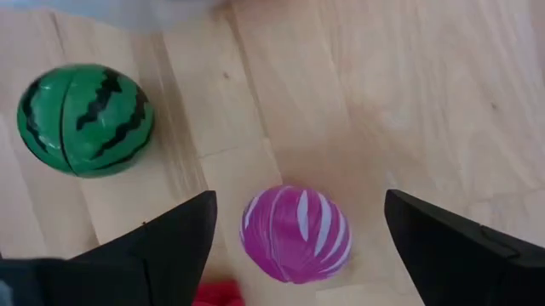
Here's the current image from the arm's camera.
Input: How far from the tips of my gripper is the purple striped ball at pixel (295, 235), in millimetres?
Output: ~18mm
